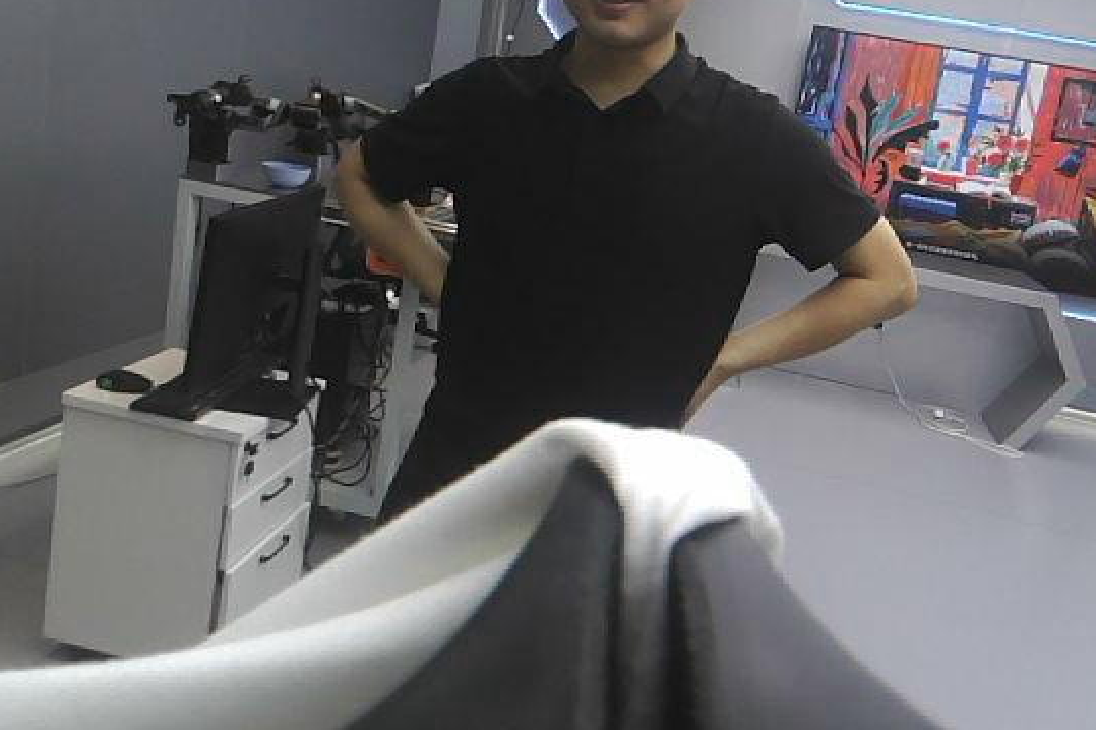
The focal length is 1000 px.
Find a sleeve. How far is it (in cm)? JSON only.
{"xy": [814, 208], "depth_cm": 120.3}
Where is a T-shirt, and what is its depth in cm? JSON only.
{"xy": [615, 224], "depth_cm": 119.1}
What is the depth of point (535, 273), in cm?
123.1
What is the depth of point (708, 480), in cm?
11.0
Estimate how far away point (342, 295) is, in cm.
270.9
